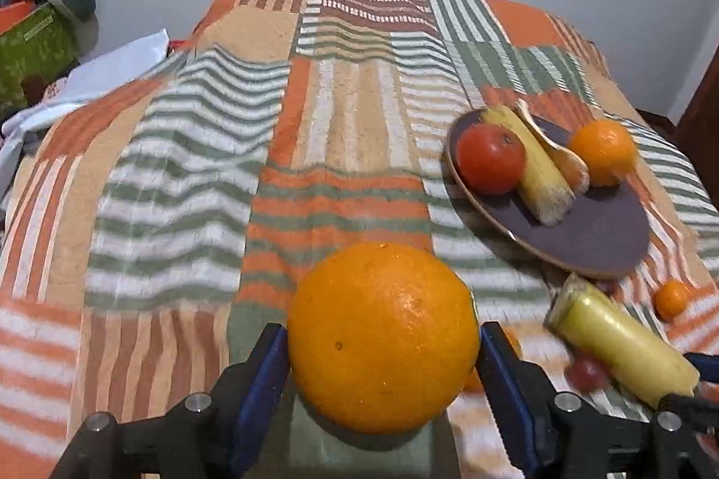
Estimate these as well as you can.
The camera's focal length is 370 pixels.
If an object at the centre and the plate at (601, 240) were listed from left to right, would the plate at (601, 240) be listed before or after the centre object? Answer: After.
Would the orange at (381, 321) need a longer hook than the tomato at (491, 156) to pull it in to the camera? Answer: No.
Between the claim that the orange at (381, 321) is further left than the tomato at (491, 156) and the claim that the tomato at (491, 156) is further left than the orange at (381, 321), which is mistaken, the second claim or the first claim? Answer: The second claim.
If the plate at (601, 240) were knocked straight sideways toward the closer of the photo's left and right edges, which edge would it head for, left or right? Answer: Right.
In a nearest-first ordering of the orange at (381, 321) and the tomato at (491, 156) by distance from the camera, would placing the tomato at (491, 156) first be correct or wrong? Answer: Wrong.
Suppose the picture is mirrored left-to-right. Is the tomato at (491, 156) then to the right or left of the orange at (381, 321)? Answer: Left.
